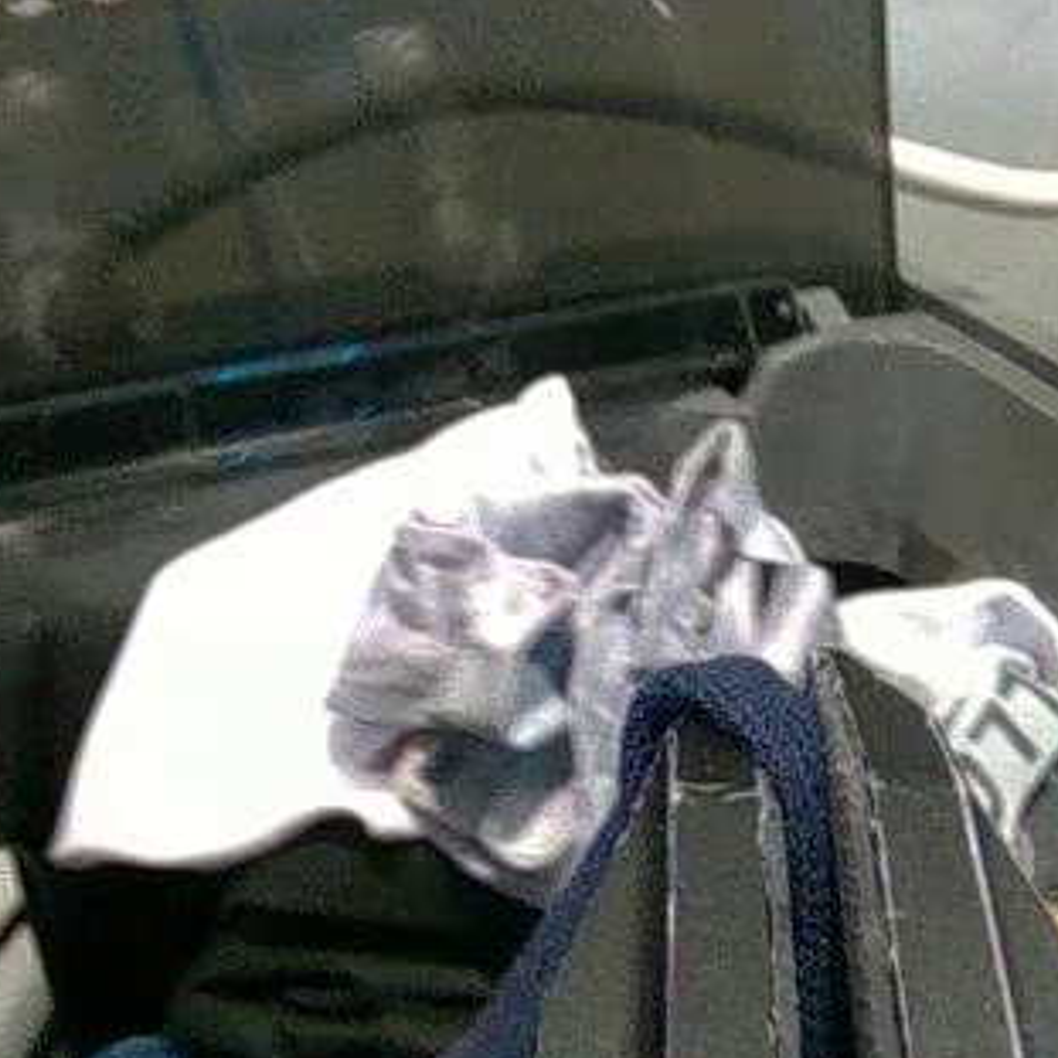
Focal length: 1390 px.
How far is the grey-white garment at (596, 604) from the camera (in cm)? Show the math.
Physical size ~ 13.9 cm
Endpoints: (388, 785), (753, 468)
Size in the image = sqrt((753 - 388)**2 + (785 - 468)**2) = 483 px
Distance from the camera = focal length * physical size / size in the image = 1390 * 13.9 / 483 = 40.0 cm
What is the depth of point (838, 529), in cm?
51.3
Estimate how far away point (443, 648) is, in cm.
37.7
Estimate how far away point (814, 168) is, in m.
0.541
